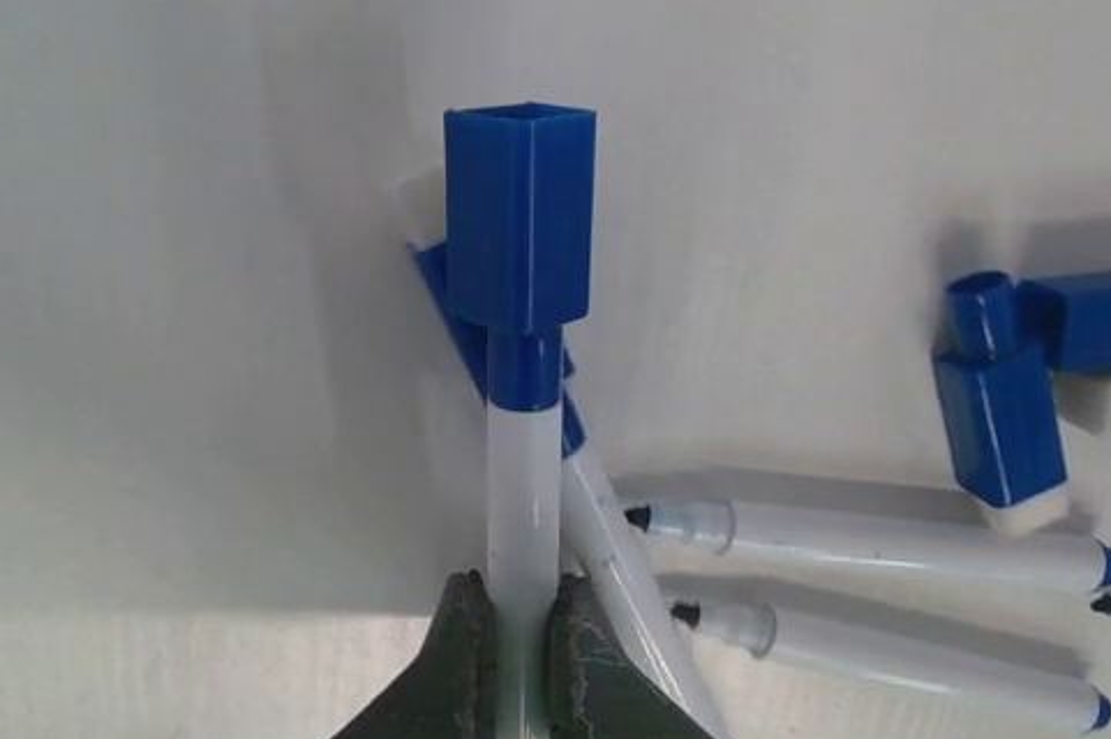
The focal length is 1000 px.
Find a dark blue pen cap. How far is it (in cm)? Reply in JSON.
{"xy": [525, 144], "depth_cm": 10.3}
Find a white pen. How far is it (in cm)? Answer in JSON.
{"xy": [1063, 564], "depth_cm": 16.6}
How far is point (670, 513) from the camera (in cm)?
15.3
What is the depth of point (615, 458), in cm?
15.0
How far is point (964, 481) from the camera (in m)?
0.159
